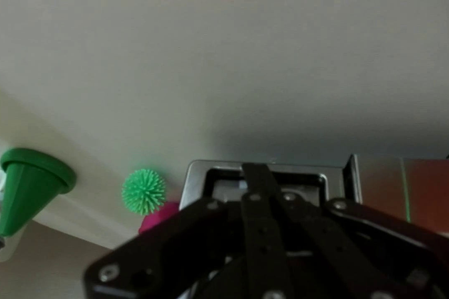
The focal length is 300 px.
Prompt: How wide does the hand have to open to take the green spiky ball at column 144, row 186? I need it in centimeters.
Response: 3.6

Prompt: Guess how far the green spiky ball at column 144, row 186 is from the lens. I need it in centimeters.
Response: 25.0

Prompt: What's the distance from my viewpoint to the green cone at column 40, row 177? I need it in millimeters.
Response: 280

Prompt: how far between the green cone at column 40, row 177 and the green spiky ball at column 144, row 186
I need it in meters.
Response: 0.105

